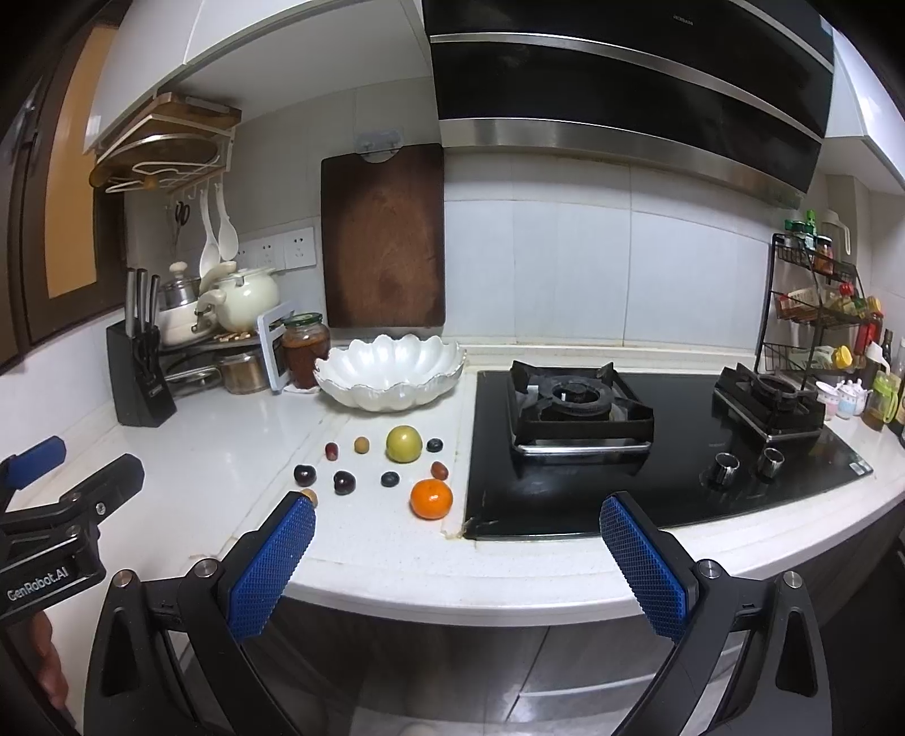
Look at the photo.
A tool is carried from the orange mandarin at (431,499) straight over to the black gas hob at (656,446). Does it head left or right in the picture? Answer: Right
Is the black gas hob at (656,446)'s pixel column index in the image lower than the green round fruit at (403,443)'s? Answer: No
